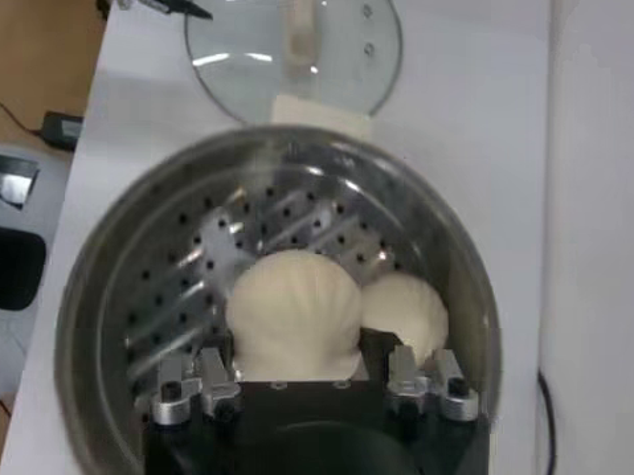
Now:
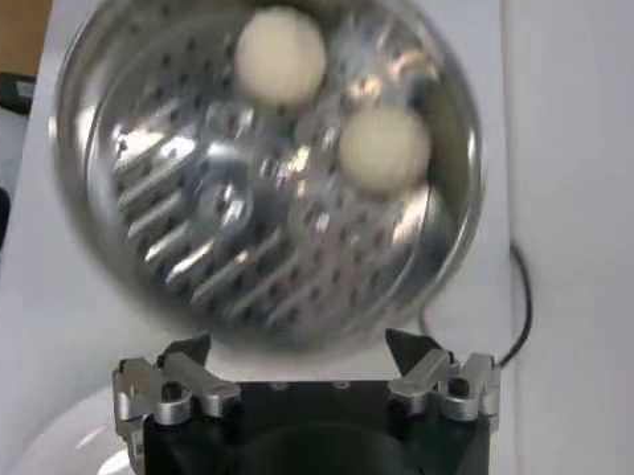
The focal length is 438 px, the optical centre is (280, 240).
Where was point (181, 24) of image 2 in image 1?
[200, 186]
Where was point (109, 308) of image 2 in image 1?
hidden
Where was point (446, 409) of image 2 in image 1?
on the gripper
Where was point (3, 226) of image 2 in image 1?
[39, 273]
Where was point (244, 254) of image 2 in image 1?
hidden
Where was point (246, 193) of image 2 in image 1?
hidden
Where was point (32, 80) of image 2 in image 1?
[76, 120]
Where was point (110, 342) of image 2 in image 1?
hidden
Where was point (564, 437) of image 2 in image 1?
out of view
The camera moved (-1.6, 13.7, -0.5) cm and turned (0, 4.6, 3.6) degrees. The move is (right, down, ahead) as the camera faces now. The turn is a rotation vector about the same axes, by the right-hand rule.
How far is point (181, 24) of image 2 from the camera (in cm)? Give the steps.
In image 1: (200, 186)
Lens distortion: small
Without the rotation = (200, 186) rotated by (0, -4.6, -3.6) degrees = (160, 191)
Parallax in y = 191 - 24 = 167 px
Pixels from centre = 191 - 240 = -49 px
Depth = (focal length * move down - pixels from centre * move ahead) / parallax = (438 * 13.7 - (-49) * (-0.5)) / 167 = (6000.6 - 24.5) / 167 = 5976.1 / 167 = 35.8 cm
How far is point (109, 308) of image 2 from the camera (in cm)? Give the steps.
In image 1: hidden, so can't triangulate
Estimated depth ≈ 45.7 cm
